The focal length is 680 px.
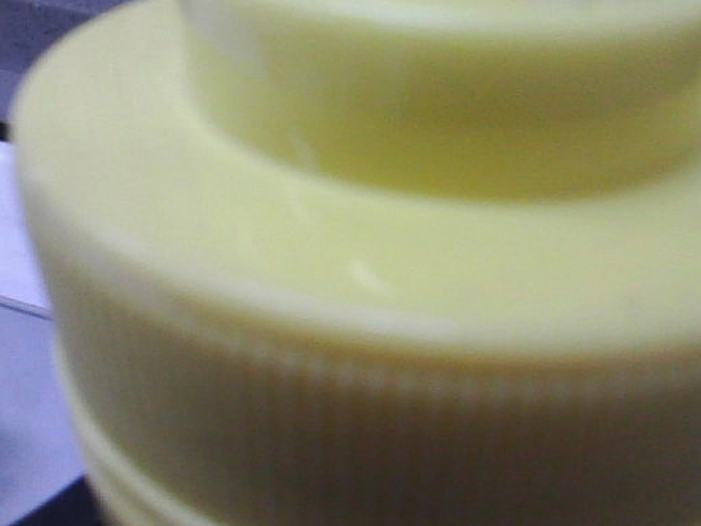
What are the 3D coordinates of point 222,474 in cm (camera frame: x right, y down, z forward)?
(-1.6, 2.7, 8.7)

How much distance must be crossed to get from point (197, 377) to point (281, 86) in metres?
0.13

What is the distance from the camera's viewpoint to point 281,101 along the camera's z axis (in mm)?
174

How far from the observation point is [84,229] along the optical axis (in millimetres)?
102

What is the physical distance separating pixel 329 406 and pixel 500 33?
0.15 metres

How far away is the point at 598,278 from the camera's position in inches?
3.82

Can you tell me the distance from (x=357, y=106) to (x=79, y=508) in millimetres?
104

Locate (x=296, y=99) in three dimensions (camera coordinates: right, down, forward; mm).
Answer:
(-14, -42, 175)

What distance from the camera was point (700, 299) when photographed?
13.0cm

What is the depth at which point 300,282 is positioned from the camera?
8.1cm

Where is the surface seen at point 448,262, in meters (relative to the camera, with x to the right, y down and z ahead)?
(0.012, 0.000, 0.084)

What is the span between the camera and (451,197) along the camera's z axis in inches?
4.34

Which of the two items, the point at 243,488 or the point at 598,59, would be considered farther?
the point at 598,59

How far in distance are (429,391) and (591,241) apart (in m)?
0.05

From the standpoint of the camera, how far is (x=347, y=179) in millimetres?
115

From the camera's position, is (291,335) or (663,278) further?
(663,278)

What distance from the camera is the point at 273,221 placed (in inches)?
3.78

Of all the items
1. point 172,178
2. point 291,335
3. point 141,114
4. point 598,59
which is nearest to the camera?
point 291,335

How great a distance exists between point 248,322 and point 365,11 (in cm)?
15.6

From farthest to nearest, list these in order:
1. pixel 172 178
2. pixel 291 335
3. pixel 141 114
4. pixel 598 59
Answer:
pixel 598 59
pixel 141 114
pixel 172 178
pixel 291 335

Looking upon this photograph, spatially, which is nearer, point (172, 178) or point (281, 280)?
point (281, 280)

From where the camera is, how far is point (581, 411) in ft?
0.22

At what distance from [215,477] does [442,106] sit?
89 mm
